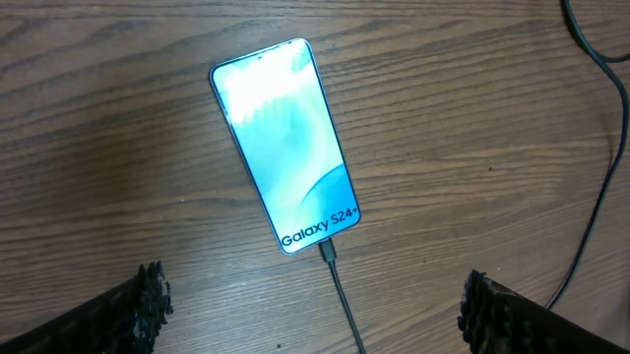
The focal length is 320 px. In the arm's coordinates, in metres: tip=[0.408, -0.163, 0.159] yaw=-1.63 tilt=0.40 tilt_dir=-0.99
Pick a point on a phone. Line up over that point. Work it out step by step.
Phone: at (268, 87)
Where the gripper would land: (245, 175)
Offset right in the picture ≈ 0.017 m
Offset up in the picture ≈ 0.066 m
Picture right, in the arm's axes = (cos(yaw), sin(yaw)) = (cos(-1.63), sin(-1.63)) = (-0.059, -0.998)
Picture up, in the arm's axes = (-sin(yaw), cos(yaw)) = (0.998, -0.059)
Move = offset right × picture right + offset up × picture up = 0.017 × (-0.059, -0.998) + 0.066 × (0.998, -0.059) = (0.065, -0.021) m
Goal = tip + move = (0.408, -0.163) + (0.065, -0.021) = (0.473, -0.184) m
Length of the move = √(0.065² + (-0.021)²) = 0.068 m
Lined up already (within 0.02 m)? 0.068 ≥ 0.02, so no
